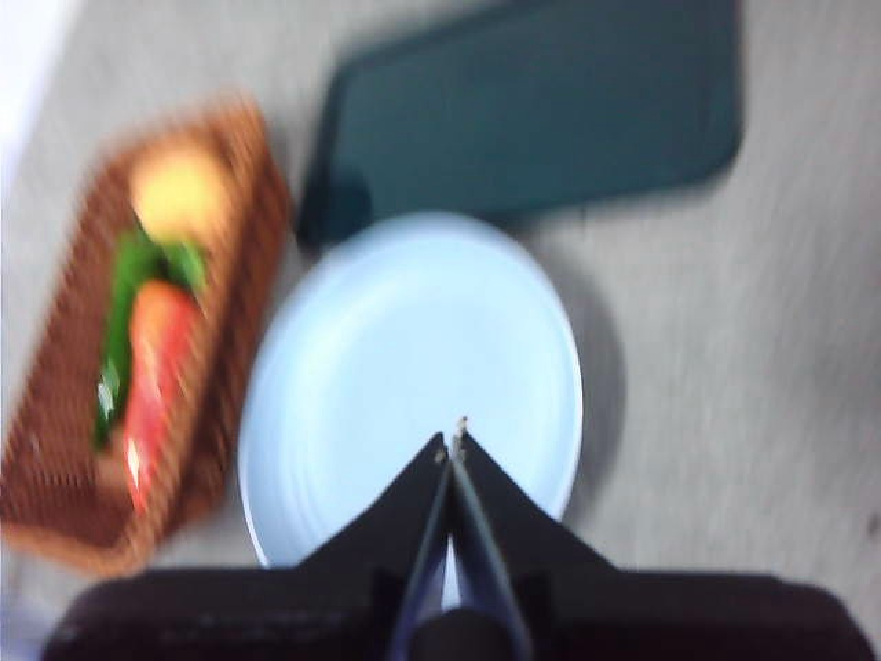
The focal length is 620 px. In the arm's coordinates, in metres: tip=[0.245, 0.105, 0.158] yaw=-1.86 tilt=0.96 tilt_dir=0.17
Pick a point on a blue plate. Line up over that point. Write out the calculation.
Blue plate: at (415, 372)
Going straight down, the gripper lands at: (661, 553)
Offset right in the image ≈ -0.112 m
Offset up in the image ≈ 0.094 m
Image right, in the arm's axes = (cos(yaw), sin(yaw)) = (cos(-1.86), sin(-1.86)) = (-0.285, -0.958)
Image up, in the arm's axes = (-sin(yaw), cos(yaw)) = (0.958, -0.285)
Move = offset right × image right + offset up × image up = -0.112 × (-0.285, -0.958) + 0.094 × (0.958, -0.285) = (0.122, 0.081) m
New position = tip + move = (0.245, 0.105) + (0.122, 0.081) = (0.367, 0.186) m
Distance to move = √(0.122² + 0.081²) = 0.146 m
Already lined up (within 0.02 m)? 0.146 ≥ 0.02, so no
